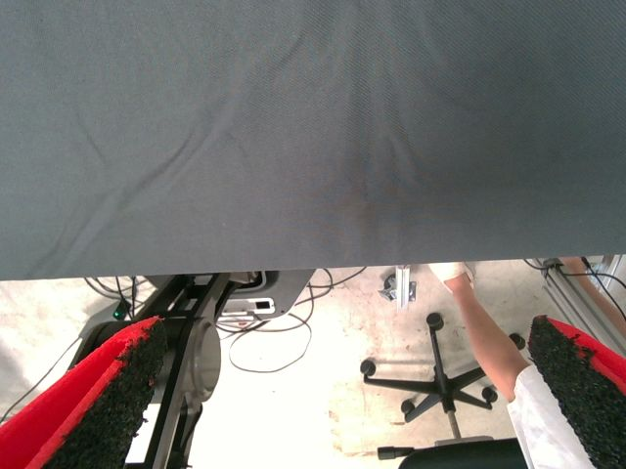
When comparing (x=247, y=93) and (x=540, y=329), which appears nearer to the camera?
(x=540, y=329)

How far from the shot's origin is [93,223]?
231 millimetres

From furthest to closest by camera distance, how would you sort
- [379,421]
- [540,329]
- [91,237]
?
[379,421] > [91,237] > [540,329]

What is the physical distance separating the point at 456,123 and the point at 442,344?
4.726ft

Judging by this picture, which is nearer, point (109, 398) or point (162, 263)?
point (109, 398)

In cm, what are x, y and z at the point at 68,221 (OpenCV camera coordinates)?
(-15.2, -1.3, 23.0)

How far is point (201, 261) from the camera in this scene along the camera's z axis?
0.25 meters

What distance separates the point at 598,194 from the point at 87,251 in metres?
0.32

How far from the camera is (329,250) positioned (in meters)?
0.24

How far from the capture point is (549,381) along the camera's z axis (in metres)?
0.09

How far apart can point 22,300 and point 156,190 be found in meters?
1.63

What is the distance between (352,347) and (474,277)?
541 millimetres

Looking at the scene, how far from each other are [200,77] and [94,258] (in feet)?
0.47

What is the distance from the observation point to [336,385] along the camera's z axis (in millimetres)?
1633

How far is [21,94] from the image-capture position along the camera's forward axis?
0.615ft

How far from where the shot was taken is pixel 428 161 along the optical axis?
205 millimetres

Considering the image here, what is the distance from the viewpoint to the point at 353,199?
0.721ft

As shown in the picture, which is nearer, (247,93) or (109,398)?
(109,398)

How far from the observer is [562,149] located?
20.0 centimetres

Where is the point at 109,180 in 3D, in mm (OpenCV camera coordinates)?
(-118, -35, 214)

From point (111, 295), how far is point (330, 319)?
0.83 metres

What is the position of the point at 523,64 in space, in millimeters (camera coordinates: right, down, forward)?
(99, -84, 176)

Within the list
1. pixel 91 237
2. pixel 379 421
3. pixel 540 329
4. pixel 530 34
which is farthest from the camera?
pixel 379 421
